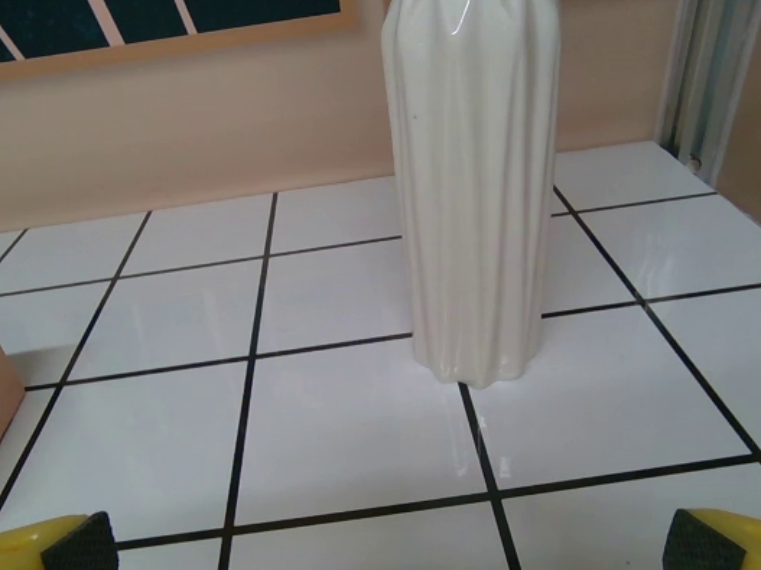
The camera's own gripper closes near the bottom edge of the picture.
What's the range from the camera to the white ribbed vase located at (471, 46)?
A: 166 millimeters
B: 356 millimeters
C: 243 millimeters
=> A: 166 millimeters
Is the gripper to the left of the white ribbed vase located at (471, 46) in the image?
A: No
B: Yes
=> B: Yes
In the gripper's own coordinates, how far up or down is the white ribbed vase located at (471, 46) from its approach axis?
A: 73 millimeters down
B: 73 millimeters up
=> B: 73 millimeters up
